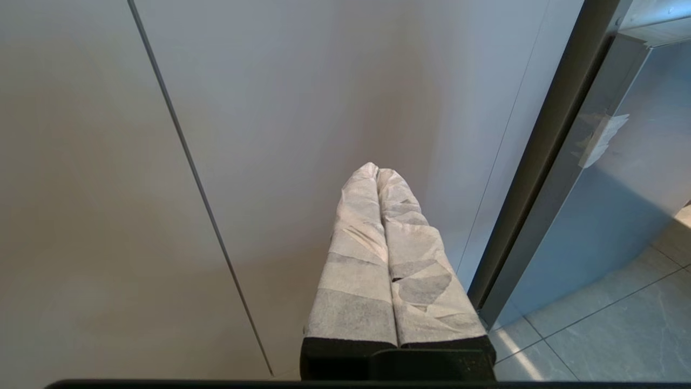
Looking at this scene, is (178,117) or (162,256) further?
(162,256)

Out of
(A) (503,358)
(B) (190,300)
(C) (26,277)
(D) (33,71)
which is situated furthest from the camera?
(A) (503,358)

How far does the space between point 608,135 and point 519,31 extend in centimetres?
22.8

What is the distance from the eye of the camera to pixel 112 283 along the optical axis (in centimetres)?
42.4

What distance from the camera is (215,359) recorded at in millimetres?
634

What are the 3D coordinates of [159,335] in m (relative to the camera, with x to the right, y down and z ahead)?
(-0.280, 0.207, 0.525)

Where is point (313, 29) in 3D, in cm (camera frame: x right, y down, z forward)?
(-3.0, -16.1, 33.7)

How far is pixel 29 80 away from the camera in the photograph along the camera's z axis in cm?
26.8

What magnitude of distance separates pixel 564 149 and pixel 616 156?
84 mm

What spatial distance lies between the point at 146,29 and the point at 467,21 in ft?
1.09

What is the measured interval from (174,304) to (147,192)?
0.21m

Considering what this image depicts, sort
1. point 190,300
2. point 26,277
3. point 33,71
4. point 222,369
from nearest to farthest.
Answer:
point 33,71, point 26,277, point 190,300, point 222,369

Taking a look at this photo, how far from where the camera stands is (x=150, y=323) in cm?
50.1

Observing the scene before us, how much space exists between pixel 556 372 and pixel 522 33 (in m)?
0.85

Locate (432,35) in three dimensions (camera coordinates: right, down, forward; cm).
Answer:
(9.9, -18.3, 39.7)

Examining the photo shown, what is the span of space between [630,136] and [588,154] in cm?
8.4

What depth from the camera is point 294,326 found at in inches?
26.55

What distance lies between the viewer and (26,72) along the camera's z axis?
0.869 feet

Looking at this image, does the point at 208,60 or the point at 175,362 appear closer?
the point at 208,60

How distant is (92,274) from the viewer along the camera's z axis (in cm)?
40.3

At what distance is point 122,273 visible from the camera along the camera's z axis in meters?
0.42

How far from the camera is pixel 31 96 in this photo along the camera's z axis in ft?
0.90

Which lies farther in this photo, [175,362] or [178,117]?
[175,362]
